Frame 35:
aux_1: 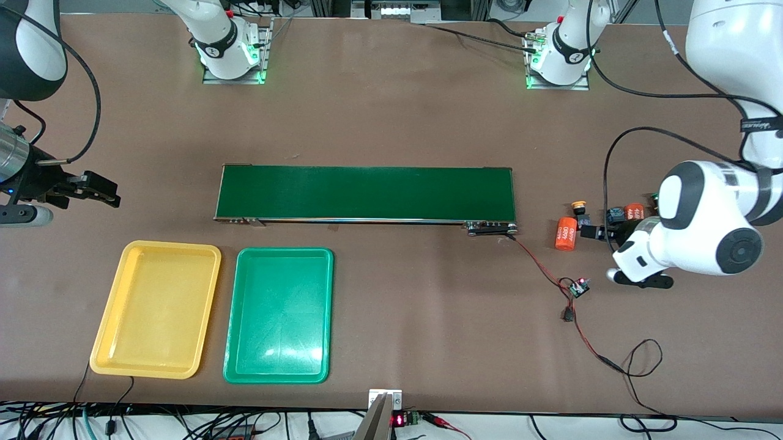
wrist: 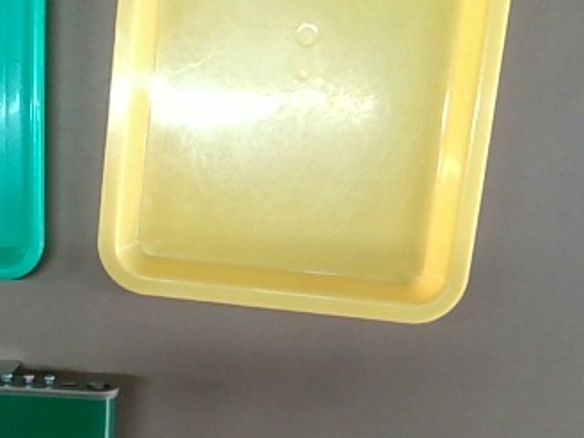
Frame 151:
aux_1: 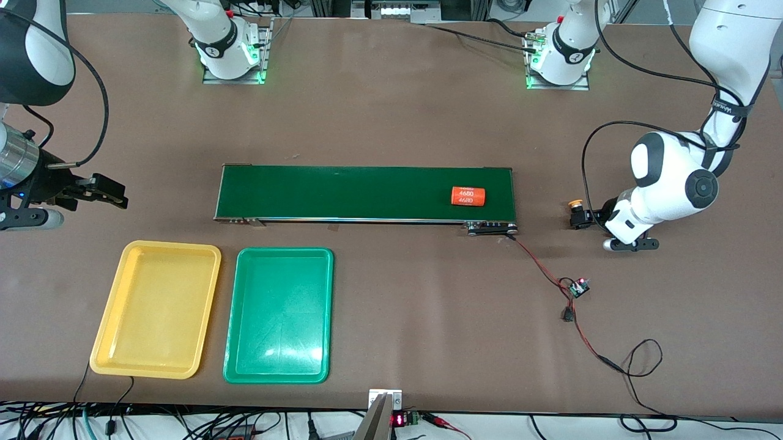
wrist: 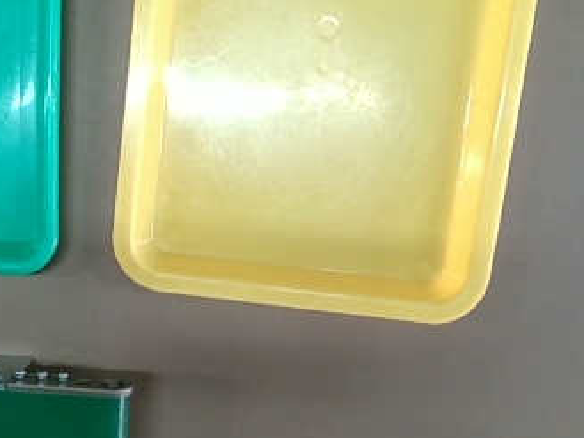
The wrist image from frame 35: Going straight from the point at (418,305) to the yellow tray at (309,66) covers 18.9 cm.
